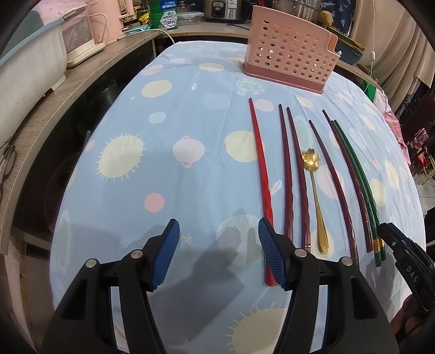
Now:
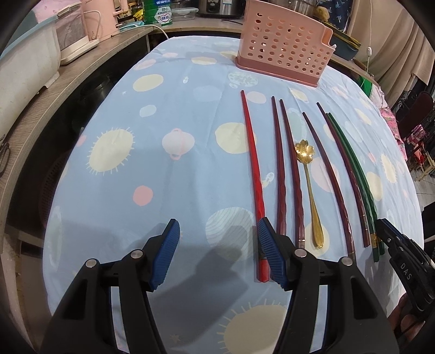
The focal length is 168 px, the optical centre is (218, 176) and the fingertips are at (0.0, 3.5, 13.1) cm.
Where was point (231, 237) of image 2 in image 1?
[240, 243]
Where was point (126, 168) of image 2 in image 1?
[137, 174]
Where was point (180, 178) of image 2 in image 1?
[191, 186]
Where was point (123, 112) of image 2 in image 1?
[132, 118]
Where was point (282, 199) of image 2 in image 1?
[289, 206]
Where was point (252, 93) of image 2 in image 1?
[259, 101]
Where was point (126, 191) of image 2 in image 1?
[136, 198]
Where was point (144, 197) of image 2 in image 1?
[156, 204]
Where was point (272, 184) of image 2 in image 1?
[280, 192]
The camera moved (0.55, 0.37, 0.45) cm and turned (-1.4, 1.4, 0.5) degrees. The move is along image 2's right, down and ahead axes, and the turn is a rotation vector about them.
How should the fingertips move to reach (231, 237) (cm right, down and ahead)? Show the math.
In image 1: (240, 243)
Lens distortion: small
Corrected for the turn = (240, 243) rotated by (1.4, -1.4, -0.5) degrees = (236, 238)
Shift in x = 236 − 231 = 5 px, too small to triangulate
Depth by eye ≈ 13.1 cm
Right of the camera ≈ 1.1 cm
Down from the camera ≈ 5.0 cm
Offset = (right, down, depth) − fingertips = (1.1, 5.0, 13.1) − (0.0, 3.5, 13.1) = (1.1, 1.5, 0.0) cm
Would the fingertips close on that exact spot? maybe
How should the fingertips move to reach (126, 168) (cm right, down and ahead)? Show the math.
In image 1: (137, 174)
Lens distortion: too large to triangulate
Depth by eye ≈ 15.3 cm
Right of the camera ≈ -9.4 cm
Down from the camera ≈ -0.9 cm
Offset = (right, down, depth) − fingertips = (-9.4, -0.9, 15.3) − (0.0, 3.5, 13.1) = (-9.4, -4.4, 2.2) cm
Would the fingertips close on that exact spot? no
